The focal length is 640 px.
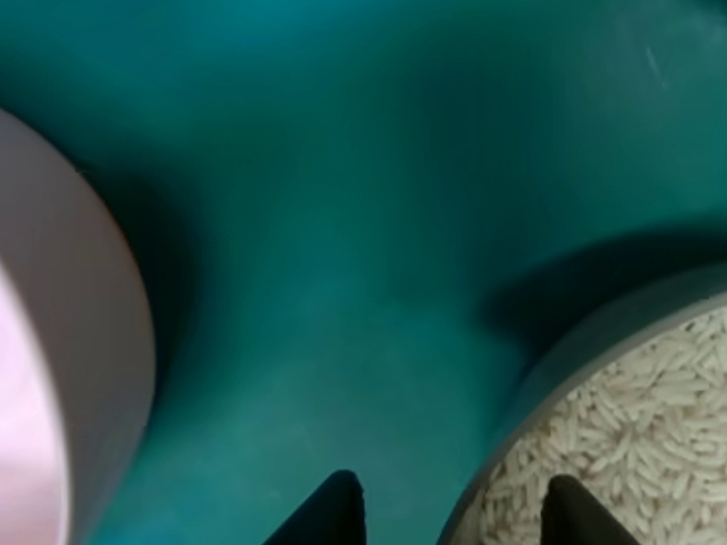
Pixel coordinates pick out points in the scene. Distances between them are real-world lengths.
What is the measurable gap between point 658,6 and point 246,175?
0.271 feet

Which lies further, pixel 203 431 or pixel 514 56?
pixel 203 431

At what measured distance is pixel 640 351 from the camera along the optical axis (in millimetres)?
122

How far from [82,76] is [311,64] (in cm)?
4.5

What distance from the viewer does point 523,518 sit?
13.0cm

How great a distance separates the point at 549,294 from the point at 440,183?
0.031m

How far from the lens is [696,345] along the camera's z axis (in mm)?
121

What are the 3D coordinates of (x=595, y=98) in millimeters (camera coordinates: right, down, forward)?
(42, -32, 113)

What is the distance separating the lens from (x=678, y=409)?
125 mm

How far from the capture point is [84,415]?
99 millimetres

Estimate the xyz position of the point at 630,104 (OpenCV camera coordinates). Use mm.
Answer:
(49, -31, 112)

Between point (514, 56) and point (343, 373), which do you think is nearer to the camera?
point (514, 56)

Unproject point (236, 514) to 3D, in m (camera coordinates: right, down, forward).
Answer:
(-0.028, 0.055, 0.150)

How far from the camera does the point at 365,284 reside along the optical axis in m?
0.131

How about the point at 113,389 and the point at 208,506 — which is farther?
the point at 208,506

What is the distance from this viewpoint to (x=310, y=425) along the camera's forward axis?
0.141m

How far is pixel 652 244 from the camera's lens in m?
0.117

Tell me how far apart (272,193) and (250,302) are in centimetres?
2.3

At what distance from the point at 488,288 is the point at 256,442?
6.2cm

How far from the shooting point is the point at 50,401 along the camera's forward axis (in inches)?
3.58

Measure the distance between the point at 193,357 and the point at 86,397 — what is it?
0.140ft
